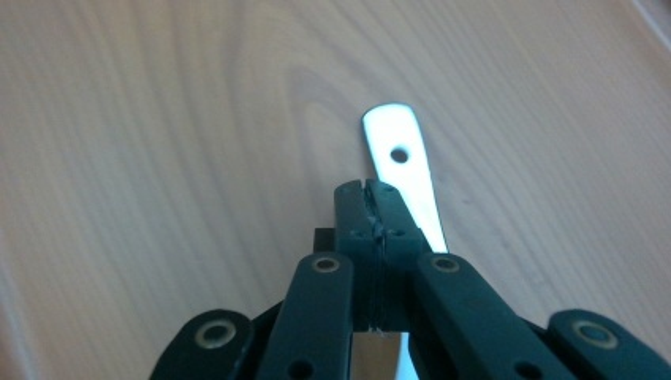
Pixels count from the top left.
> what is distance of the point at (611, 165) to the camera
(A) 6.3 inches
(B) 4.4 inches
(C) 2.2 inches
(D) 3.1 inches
(B)
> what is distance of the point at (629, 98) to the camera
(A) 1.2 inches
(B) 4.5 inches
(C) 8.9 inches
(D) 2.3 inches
(B)
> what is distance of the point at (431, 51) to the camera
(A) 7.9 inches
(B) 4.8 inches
(B)
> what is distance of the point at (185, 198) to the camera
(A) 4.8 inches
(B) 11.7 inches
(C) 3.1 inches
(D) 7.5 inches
(A)
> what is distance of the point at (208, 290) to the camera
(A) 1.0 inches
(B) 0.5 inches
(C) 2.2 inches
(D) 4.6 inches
(D)
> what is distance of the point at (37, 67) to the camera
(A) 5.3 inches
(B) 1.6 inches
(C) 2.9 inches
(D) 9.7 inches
(A)
